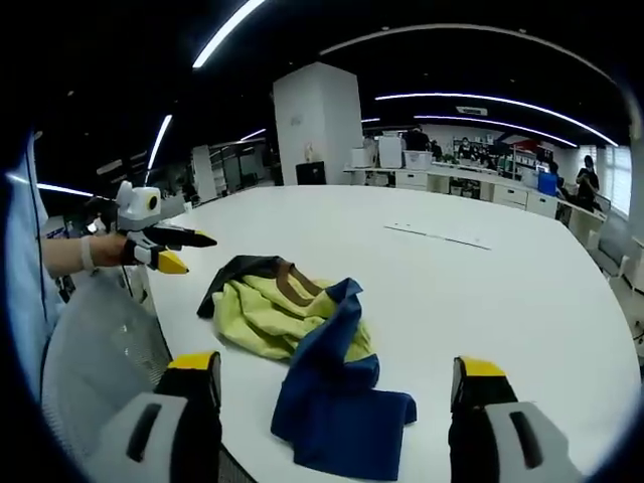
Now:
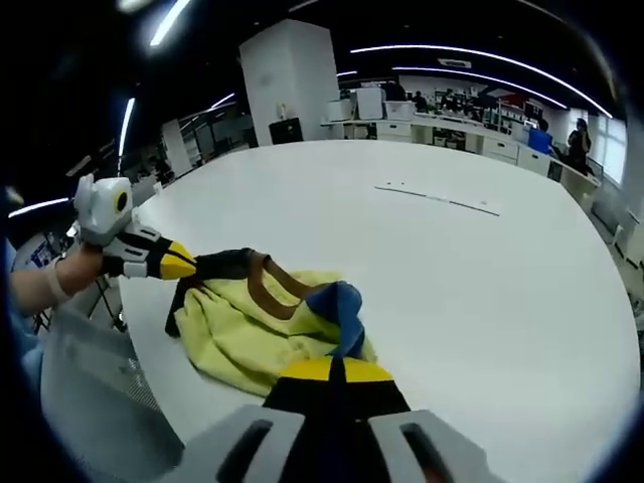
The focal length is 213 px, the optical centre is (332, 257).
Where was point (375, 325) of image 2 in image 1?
[372, 318]
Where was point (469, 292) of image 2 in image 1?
[451, 301]
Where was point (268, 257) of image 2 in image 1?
[292, 265]
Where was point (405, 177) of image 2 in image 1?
[411, 219]
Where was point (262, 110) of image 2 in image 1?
[289, 149]
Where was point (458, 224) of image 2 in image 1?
[450, 255]
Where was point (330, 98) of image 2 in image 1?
[354, 144]
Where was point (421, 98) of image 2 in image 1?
[436, 146]
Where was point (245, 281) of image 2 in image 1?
[274, 280]
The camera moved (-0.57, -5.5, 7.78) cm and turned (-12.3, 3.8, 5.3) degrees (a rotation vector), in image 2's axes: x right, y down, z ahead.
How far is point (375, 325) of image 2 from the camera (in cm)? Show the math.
Same point in image 1: (372, 318)
Lens distortion: small
Without the rotation = (372, 318) rotated by (12.3, -3.8, -5.3) degrees = (360, 267)
Disparity in y = 267 - 325 = -58 px
Pixels from centre = 267 - 257 = 10 px
Depth = (focal length * move down - pixels from centre * move ahead) / disparity = (213 * (-5.5) - 10 * 7.78) / (-58) = (-1171.5 - 77.8) / (-58) = -1249.3 / (-58) = 21.5 cm
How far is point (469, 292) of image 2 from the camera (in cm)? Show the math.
Same point in image 1: (451, 301)
Lens distortion: too large to triangulate
Estimated depth ~ 22.1 cm
